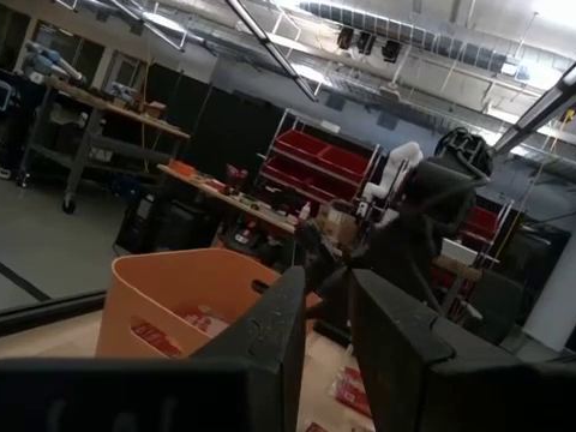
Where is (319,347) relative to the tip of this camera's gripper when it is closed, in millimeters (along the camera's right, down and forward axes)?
(44, 215, 582)

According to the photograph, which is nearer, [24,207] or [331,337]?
[331,337]

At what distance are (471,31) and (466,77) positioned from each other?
2.490ft

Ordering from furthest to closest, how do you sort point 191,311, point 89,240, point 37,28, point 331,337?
point 37,28
point 89,240
point 331,337
point 191,311

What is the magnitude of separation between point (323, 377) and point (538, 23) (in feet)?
10.205

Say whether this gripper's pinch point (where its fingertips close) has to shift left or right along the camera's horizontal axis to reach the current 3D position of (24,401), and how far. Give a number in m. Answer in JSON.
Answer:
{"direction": "left", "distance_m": 0.036}

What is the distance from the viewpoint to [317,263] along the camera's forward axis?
474 millimetres

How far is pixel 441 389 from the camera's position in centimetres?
5.5

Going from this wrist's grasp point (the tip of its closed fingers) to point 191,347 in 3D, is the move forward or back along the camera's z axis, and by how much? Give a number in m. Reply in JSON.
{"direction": "forward", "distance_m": 0.232}

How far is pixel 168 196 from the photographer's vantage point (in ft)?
11.202

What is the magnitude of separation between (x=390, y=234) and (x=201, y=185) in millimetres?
2996

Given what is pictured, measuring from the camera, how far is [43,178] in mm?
3811

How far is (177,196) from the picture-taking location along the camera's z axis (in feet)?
11.392

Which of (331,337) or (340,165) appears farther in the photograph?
(340,165)

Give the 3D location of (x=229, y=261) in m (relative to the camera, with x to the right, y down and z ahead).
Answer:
(-0.087, 0.067, 0.583)

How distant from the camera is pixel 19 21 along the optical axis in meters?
4.271

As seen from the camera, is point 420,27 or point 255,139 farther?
point 255,139

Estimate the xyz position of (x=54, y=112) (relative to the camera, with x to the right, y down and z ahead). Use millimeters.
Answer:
(-2186, -972, 3664)

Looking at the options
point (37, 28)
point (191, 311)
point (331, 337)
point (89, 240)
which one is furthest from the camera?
point (37, 28)

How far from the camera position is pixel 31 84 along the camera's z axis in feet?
11.819

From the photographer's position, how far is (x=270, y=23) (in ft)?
13.701

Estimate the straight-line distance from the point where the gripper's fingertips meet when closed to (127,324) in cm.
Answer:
31.0

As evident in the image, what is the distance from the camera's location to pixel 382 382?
79 mm

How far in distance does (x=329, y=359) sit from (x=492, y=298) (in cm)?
277.3

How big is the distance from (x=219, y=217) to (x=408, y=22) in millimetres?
2220

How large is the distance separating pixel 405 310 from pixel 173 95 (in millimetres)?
4937

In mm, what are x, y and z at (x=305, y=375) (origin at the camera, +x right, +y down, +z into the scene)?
(26, 237, 574)
